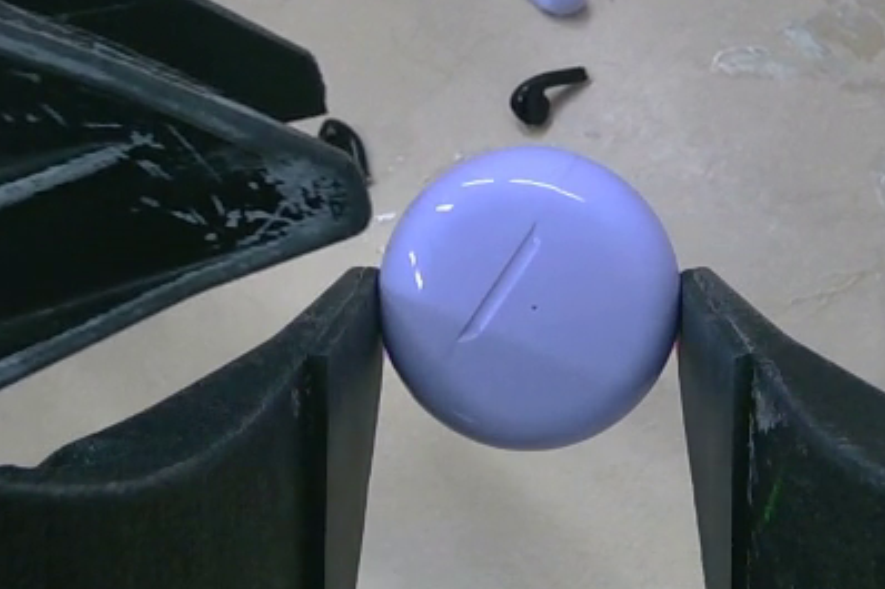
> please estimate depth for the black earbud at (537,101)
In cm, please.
33.8 cm
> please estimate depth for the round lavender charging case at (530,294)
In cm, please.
13.3 cm
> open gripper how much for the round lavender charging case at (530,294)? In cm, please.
4.6 cm
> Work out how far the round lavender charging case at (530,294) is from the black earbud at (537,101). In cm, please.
21.1 cm
